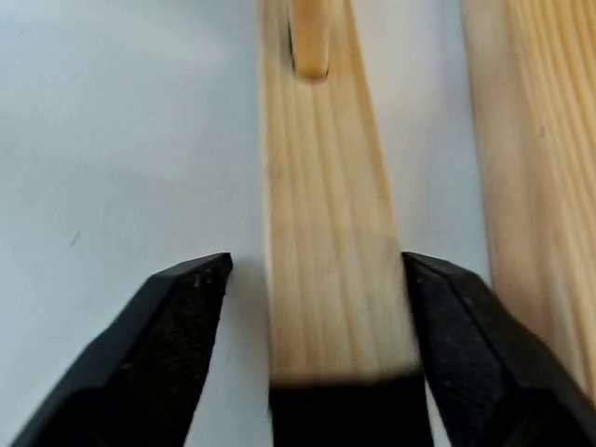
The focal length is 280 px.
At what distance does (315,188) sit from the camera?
0.091 metres

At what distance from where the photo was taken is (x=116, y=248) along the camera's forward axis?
0.331 ft

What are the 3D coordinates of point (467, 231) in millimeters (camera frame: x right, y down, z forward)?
(67, -5, 120)

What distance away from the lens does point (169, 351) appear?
6.4 centimetres

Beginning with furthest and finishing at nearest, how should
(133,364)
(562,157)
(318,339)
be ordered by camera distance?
1. (562,157)
2. (318,339)
3. (133,364)

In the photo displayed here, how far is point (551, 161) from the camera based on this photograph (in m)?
0.097

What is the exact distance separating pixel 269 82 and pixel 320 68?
0.063 ft

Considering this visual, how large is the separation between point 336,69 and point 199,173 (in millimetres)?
65

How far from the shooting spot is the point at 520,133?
10.8cm

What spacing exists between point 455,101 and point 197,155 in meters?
0.121

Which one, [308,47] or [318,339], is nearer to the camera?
[318,339]

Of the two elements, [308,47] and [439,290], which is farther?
[308,47]

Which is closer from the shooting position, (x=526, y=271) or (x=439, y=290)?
(x=439, y=290)

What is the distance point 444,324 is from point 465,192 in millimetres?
78

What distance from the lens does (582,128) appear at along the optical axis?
0.104 m

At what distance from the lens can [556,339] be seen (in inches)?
3.32

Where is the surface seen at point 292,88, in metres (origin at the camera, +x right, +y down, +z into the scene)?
(-0.006, -0.056, 0.103)

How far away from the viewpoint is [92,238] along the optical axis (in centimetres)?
10.1

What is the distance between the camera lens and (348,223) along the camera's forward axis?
0.287ft

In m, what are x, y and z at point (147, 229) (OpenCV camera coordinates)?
(-0.059, -0.005, 0.103)

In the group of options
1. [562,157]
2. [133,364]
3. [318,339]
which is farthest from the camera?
[562,157]

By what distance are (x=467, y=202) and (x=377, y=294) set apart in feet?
0.235

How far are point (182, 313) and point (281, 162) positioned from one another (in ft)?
0.181
